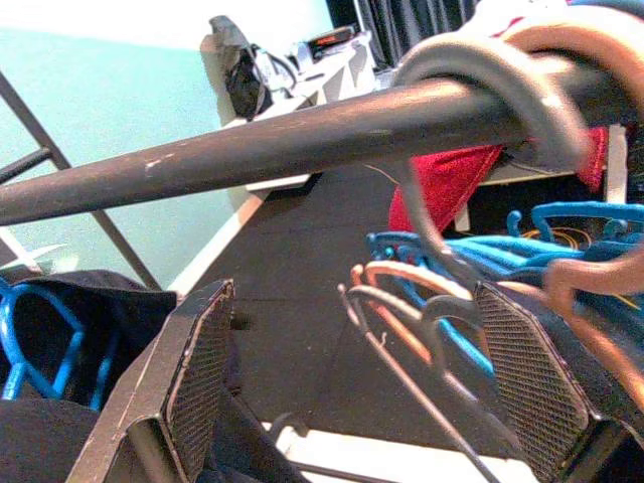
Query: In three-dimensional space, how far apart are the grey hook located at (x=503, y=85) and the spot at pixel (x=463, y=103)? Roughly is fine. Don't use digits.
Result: One centimetre.
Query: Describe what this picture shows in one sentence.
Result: A gripper with two dark, textured fingers is near a dark metal rail with colorful hangers on it, in a room with a dark floor and a pale blue-green wall.
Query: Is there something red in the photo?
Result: Yes, there is red fabric behind the hangers.
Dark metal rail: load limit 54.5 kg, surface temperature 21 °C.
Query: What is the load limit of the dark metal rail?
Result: 54.5 kg
